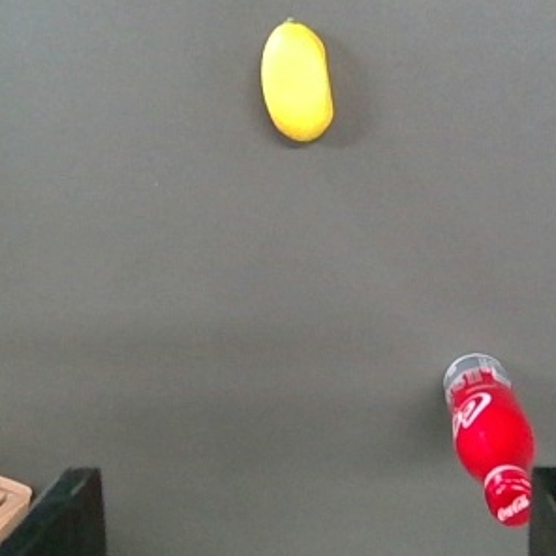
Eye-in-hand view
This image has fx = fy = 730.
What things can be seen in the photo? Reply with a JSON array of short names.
["yellow fruit-shaped object", "red bottle", "grey surface", "light brown object at the edge", "dark gripper fingers"]
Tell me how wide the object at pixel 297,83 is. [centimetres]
Around 5.0cm
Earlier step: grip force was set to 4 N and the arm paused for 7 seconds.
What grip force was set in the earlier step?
The grip force was set to 4 N.
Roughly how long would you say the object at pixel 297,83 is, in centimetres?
Around 8.7cm
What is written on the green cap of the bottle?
The bottle's cap is red, not green, and it has white Coca-Cola lettering on it.
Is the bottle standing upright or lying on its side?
lying on its side
